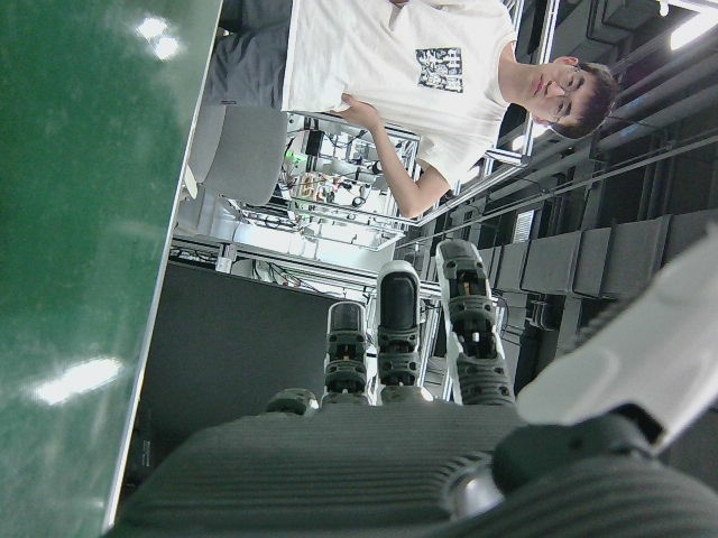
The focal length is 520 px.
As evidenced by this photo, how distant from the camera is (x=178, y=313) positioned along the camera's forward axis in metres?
0.58

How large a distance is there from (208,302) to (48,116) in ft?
1.48

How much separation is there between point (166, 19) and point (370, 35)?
1173mm

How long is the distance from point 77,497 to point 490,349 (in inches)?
6.70

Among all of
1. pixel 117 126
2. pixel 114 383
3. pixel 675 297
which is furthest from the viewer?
pixel 114 383

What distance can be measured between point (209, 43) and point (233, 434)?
197mm

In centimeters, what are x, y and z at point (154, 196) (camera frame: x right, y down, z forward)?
(-8.4, -3.1, 21.2)

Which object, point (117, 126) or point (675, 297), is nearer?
point (675, 297)

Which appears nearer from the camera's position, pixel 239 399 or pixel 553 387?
pixel 553 387

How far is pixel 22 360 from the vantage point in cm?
15.0

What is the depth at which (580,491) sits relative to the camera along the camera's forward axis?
2.82 inches

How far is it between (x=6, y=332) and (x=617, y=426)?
0.15 m

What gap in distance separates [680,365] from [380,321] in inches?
6.16

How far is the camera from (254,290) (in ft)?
1.87

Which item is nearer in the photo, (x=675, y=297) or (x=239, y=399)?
(x=675, y=297)

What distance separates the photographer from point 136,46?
175mm

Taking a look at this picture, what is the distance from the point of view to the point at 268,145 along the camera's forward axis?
1960mm

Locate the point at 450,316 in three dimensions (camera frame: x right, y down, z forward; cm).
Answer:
(3.4, 1.7, 19.8)

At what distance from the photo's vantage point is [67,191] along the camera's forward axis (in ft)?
0.50

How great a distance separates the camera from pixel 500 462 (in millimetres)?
86

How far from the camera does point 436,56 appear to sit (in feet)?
4.27

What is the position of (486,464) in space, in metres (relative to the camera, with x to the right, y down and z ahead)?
(0.022, 0.034, 0.092)

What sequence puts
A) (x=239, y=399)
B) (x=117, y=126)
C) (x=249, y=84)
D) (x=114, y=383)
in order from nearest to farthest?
(x=117, y=126) → (x=114, y=383) → (x=239, y=399) → (x=249, y=84)
